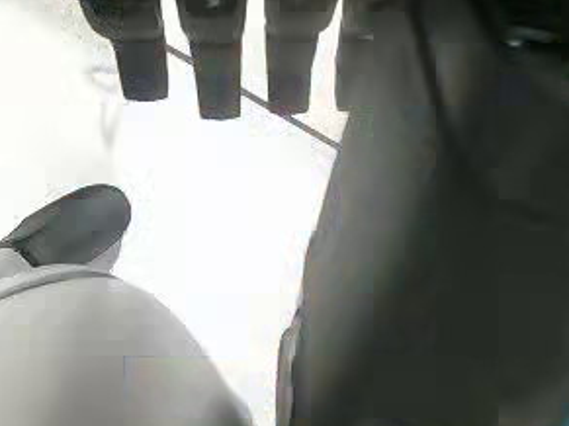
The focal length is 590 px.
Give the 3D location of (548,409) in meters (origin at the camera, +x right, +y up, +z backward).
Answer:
(0.030, -0.022, -0.070)

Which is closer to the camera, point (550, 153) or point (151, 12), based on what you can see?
point (550, 153)

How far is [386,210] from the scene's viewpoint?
0.063 metres

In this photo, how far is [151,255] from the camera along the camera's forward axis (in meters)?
0.624

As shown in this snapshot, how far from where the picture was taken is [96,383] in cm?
12.8

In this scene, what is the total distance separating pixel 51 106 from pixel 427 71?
0.583m

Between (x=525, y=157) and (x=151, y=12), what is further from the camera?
(x=151, y=12)

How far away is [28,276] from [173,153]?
0.371m

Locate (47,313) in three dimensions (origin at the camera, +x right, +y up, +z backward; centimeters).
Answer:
(-6.0, -2.5, -15.3)

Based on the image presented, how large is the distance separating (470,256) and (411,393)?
0.022 meters

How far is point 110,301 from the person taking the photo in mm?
173

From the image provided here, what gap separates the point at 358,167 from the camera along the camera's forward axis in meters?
0.068

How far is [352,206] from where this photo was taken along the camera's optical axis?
0.227 ft

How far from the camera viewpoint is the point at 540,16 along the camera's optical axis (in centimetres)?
5.4

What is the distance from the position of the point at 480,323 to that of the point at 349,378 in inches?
0.79

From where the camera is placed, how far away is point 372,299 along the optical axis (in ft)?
0.224

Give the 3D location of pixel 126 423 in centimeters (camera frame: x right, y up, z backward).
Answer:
(-3.0, -4.0, -11.8)

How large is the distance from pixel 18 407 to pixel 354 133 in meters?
0.086

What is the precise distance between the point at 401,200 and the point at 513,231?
0.037 ft

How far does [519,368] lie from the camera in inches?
2.58
